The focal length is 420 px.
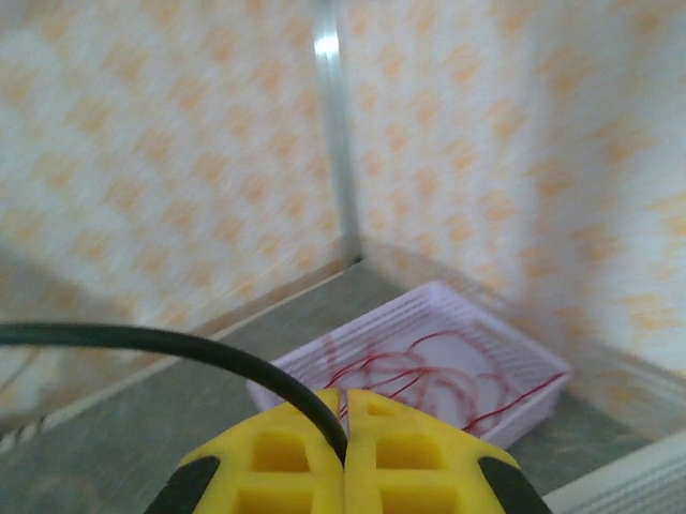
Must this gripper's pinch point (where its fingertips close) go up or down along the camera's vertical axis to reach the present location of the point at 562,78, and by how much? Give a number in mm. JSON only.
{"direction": "up", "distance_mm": 224}

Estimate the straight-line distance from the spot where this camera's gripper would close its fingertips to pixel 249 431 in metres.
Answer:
0.028

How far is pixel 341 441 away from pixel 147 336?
3.4cm

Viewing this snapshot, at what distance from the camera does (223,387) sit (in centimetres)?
66.0

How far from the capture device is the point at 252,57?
68.9 centimetres

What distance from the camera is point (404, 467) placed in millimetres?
72

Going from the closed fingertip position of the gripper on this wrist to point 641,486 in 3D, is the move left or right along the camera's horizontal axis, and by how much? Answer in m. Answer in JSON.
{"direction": "right", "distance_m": 0.276}

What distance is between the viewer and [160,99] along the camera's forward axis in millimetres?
635

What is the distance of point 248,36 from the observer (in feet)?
2.207

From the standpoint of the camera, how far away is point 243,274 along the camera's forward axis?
0.840m

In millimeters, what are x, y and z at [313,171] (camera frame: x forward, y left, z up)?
(841, 68, 164)

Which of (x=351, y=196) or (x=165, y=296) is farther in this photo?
(x=351, y=196)

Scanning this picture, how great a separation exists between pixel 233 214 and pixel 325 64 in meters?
0.319

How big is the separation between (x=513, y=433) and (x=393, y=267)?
1.436 ft

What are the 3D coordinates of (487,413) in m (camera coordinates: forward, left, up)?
(0.558, -0.187, -0.215)

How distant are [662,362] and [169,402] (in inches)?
26.38

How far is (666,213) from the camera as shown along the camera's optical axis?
41.6 centimetres

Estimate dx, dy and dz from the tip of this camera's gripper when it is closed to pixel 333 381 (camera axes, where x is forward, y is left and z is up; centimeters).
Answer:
(53.9, 2.1, -15.9)

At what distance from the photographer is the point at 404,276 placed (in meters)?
0.856

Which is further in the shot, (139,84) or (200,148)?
(200,148)

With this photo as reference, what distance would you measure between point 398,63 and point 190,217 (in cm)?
43.2

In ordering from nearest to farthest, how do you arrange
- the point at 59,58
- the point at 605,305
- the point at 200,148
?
the point at 605,305 → the point at 59,58 → the point at 200,148

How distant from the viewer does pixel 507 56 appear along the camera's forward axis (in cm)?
48.9

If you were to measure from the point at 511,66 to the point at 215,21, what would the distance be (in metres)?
0.444

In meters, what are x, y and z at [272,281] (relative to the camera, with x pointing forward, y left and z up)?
(0.887, 0.157, -0.058)

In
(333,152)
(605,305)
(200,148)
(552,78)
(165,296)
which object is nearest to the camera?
(552,78)

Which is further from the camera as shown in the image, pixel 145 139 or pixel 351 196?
pixel 351 196
